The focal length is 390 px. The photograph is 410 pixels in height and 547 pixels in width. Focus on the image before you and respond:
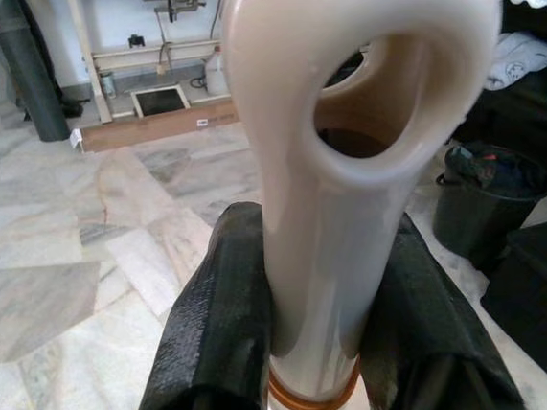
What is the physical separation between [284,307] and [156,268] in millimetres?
1194

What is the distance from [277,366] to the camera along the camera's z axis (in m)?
0.083

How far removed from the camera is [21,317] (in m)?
1.063

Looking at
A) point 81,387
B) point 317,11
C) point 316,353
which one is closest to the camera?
point 317,11

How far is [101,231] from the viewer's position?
1315 mm

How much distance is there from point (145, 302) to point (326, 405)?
1098 millimetres

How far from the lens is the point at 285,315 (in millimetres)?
69

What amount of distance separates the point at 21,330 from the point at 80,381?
0.242 metres

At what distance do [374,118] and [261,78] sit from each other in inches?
0.82

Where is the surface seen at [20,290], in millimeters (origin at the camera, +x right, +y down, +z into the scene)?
(-722, 244, 1132)

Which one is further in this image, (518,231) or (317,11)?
(518,231)

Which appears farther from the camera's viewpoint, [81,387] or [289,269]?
[81,387]

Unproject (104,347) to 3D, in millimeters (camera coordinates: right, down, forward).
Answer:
(-425, 359, 1000)

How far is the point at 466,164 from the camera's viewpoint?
118.7 cm

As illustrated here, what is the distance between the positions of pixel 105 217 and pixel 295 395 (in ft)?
4.612

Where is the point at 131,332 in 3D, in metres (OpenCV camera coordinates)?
(-0.369, 0.333, 1.030)

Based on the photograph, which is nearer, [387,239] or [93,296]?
[387,239]

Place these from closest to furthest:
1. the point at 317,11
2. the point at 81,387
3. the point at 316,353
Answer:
the point at 317,11 → the point at 316,353 → the point at 81,387

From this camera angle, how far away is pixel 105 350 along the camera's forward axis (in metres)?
0.994

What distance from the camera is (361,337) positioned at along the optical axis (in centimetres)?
7.5

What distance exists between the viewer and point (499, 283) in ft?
3.425

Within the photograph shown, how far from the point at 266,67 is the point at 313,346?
5.0 centimetres

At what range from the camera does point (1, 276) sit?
3.846ft
